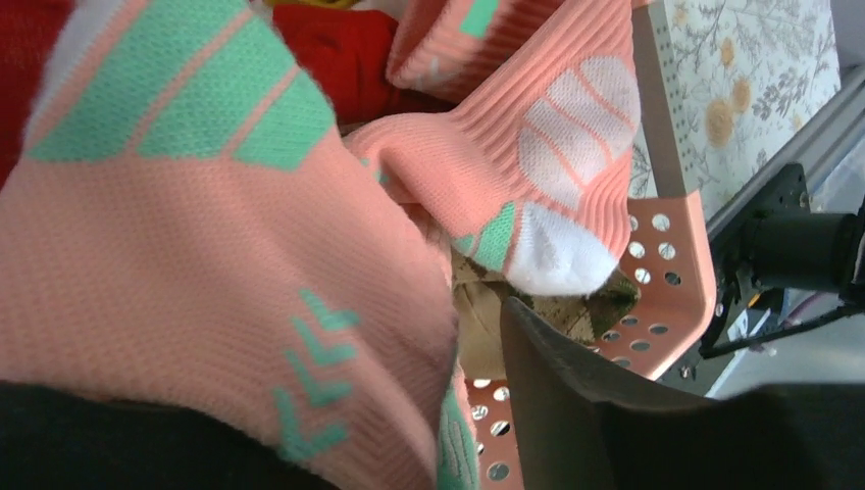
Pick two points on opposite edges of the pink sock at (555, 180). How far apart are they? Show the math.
True size: about 8.9 cm
Edge pixels: (491, 77), (612, 271)
Size in the image = sqrt((612 - 491)^2 + (271 - 77)^2) = 229 px
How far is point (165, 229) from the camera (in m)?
0.077
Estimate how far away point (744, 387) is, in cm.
39.3
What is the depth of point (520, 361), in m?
0.122
